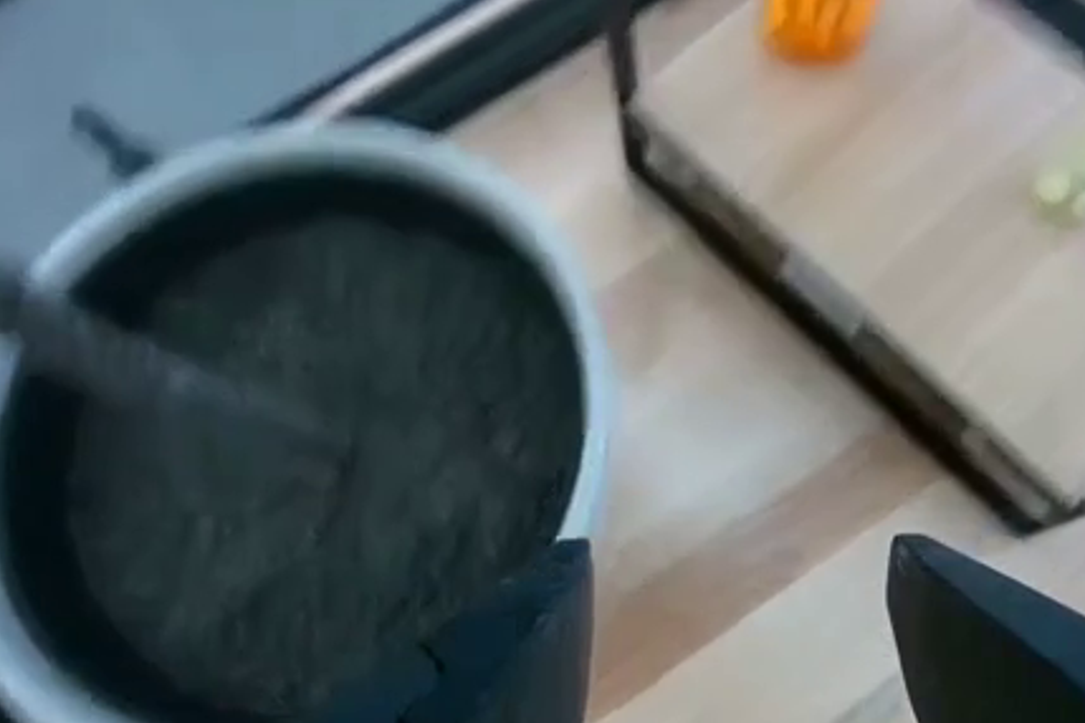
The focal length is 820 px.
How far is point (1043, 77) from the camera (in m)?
0.279
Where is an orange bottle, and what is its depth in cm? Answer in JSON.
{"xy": [805, 34], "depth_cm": 27.6}
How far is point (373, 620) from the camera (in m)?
0.171
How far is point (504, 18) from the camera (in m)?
0.333
